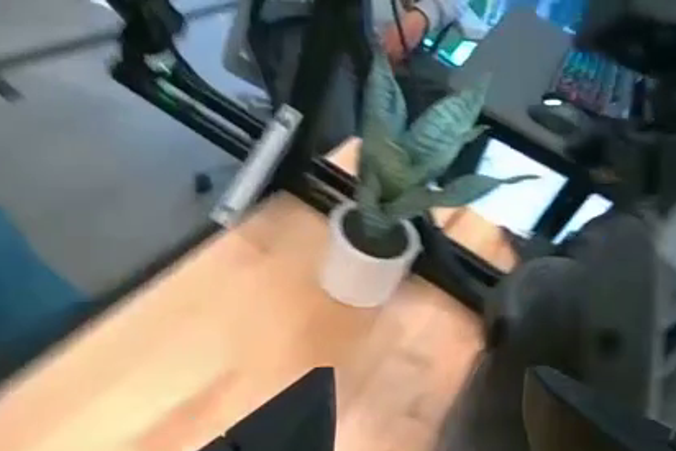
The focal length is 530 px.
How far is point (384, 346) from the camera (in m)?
0.557
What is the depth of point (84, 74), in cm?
203.5
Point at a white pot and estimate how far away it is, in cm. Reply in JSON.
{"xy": [363, 277], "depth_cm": 54.3}
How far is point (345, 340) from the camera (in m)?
0.546
